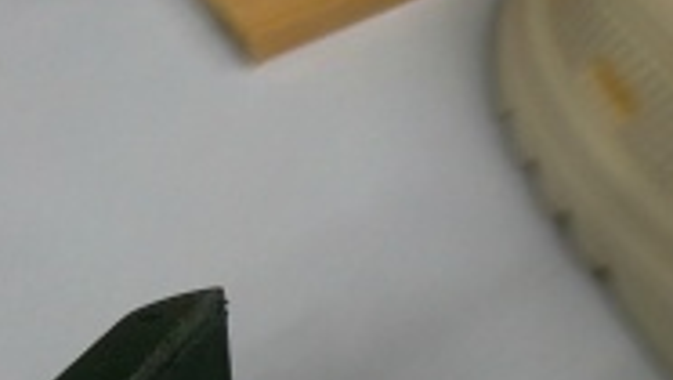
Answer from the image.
- Estimate how far the surface at (226,77) lies from the surface at (436,262) in the physical scene. Measure in mm.
- around 75mm
- Would you say the surface at (410,70) lies more than 350mm from where the camera is?
- no
- How far off is the surface at (436,262) from whoever took this picture in mm?
- around 174mm
- How do the surface at (175,266) and the surface at (320,16) compare, which is closer to the camera?
- the surface at (175,266)
